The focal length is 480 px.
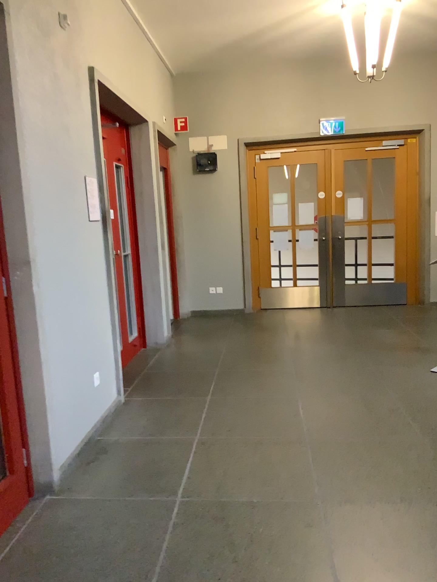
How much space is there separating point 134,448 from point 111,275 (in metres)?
1.44

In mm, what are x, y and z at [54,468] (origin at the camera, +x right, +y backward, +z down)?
(-865, -2570, 977)

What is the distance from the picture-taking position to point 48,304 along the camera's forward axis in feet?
8.39

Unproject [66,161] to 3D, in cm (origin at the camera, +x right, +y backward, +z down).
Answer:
(-91, -289, -74)

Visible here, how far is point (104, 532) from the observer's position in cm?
217

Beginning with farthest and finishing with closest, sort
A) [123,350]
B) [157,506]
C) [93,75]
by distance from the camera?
[123,350], [93,75], [157,506]

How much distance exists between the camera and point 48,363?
2506 mm

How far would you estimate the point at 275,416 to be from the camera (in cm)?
335

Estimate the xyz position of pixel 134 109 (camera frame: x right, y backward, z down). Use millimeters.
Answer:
(-785, -4562, -1656)

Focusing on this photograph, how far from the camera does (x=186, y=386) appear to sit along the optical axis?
13.1 ft

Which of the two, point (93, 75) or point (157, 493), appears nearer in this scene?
point (157, 493)

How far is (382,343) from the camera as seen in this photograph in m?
4.91

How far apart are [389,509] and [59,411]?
1750mm

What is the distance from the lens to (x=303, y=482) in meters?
2.52

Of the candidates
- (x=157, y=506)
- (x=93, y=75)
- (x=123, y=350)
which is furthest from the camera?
(x=123, y=350)

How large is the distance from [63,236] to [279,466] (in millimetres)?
1801

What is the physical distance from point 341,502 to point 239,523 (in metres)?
0.52

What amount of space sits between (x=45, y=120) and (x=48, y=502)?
1998 mm

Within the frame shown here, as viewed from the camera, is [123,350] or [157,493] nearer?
[157,493]

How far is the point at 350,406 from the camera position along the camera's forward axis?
3441 millimetres

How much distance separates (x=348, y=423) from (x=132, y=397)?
1646mm

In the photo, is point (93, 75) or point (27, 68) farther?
point (93, 75)

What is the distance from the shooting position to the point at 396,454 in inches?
109
